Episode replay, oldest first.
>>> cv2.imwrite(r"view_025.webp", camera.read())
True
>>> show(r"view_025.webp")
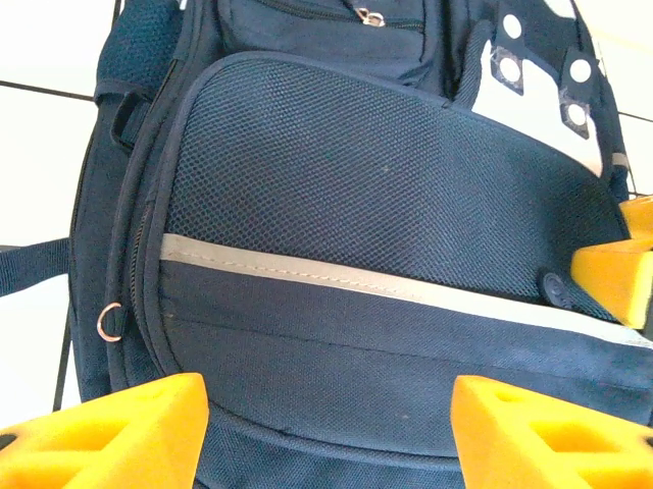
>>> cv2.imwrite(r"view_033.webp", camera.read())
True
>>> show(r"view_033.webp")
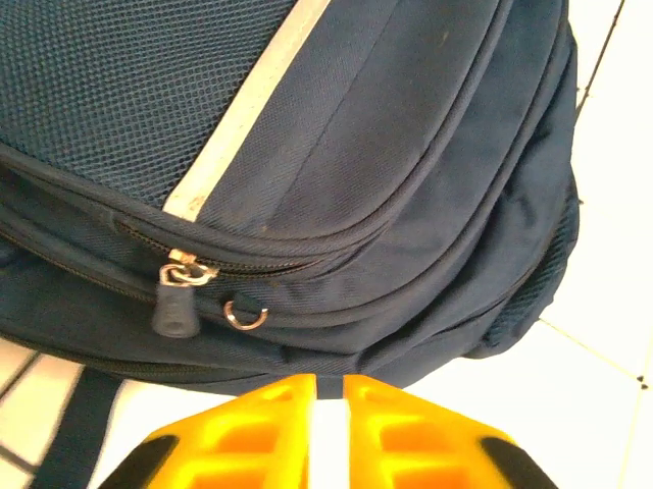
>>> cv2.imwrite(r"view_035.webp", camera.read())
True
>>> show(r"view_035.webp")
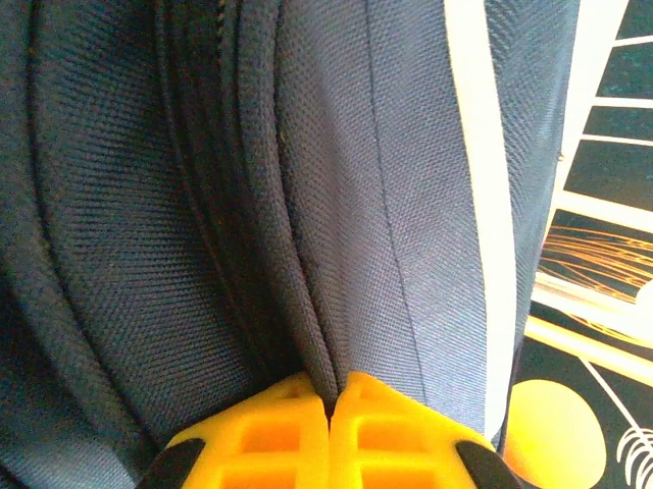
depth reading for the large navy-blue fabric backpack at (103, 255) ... 6.2 centimetres.
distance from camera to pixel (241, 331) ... 7.9 centimetres.
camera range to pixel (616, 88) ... 43.8 centimetres.
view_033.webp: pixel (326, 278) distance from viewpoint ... 13.1 centimetres.
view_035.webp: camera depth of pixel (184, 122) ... 6.4 centimetres.
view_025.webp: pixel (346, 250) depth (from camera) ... 15.3 centimetres.
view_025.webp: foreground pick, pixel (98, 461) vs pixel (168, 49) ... Pixel (98, 461).
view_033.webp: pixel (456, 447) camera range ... 6.2 centimetres.
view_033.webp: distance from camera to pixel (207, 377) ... 16.8 centimetres.
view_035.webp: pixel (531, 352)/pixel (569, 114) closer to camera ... Pixel (569, 114).
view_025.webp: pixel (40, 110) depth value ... 24.0 centimetres.
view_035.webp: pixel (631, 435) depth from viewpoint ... 66.2 centimetres.
